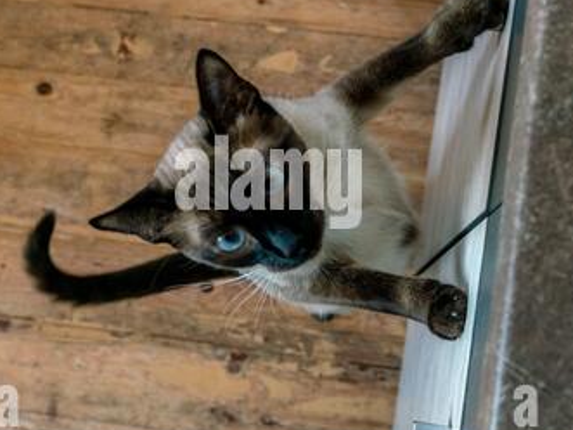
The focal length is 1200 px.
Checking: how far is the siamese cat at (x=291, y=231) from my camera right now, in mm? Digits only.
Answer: 716
